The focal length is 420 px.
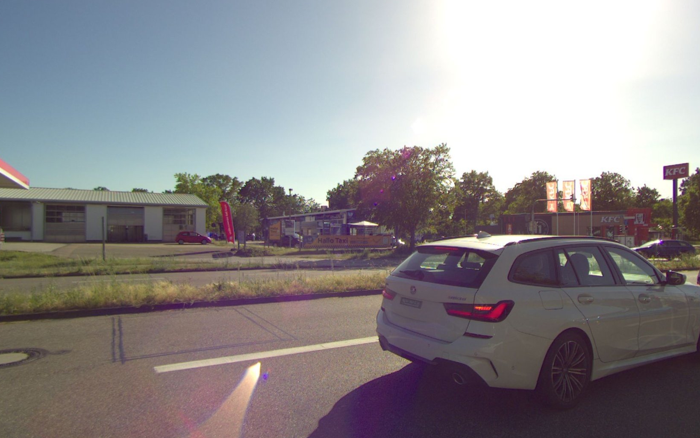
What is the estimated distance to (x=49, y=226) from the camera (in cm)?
4743

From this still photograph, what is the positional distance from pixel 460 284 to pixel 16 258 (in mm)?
24547

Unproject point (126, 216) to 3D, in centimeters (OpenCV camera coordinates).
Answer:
(-2698, -32, 5121)

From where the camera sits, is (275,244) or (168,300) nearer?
(168,300)

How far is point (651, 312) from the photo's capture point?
4.25 meters

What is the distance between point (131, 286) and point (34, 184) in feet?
194

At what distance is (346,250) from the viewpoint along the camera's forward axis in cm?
3169

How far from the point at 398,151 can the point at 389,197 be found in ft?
22.0

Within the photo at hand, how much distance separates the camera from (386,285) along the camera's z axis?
165 inches

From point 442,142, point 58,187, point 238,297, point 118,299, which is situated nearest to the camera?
point 118,299

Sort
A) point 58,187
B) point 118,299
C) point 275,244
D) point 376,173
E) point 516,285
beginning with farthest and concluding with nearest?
point 58,187, point 275,244, point 376,173, point 118,299, point 516,285

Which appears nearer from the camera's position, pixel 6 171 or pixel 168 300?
pixel 168 300

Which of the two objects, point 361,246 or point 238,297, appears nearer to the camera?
point 238,297

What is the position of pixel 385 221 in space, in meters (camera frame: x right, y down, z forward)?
(2.64, 0.18, 30.98)

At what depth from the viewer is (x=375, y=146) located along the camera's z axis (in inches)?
1231

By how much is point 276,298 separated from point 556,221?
76.5m

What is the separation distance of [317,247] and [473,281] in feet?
100

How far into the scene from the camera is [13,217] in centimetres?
4579

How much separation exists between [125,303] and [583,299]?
718 cm

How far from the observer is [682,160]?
77335 mm

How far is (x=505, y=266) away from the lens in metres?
3.60

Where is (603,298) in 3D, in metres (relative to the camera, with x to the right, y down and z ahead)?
(2.39, 0.72, 3.92)

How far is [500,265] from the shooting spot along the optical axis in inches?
140
